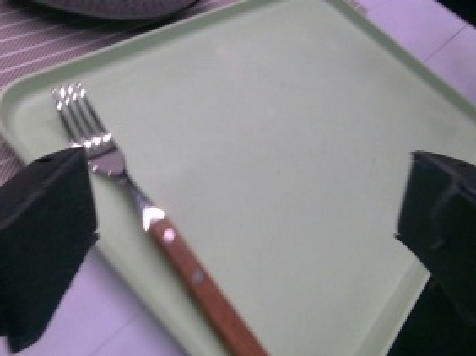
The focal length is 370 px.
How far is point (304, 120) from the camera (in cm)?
30.0
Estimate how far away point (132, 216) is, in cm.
21.2
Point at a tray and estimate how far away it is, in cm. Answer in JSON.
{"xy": [270, 108], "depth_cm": 29.5}
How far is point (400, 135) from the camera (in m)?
0.33
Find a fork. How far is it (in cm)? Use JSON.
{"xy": [90, 135], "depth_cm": 22.9}
